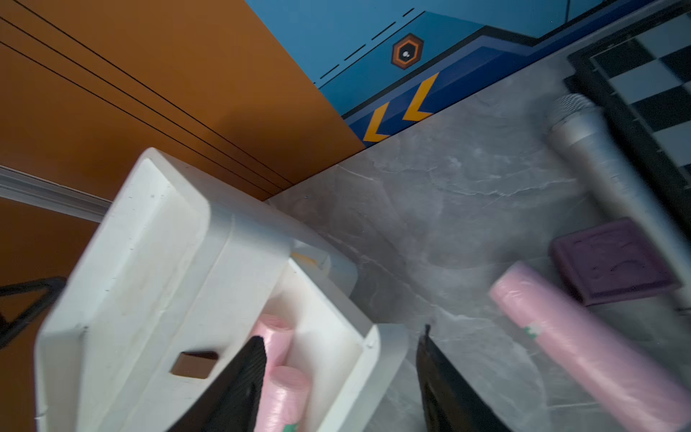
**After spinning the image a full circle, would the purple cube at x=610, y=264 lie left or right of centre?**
right

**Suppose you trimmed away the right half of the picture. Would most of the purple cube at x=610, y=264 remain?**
no

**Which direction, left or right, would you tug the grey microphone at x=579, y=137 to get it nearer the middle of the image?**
left

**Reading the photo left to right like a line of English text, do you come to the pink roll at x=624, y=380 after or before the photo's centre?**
after

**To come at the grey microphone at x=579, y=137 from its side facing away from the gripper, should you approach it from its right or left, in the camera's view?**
right

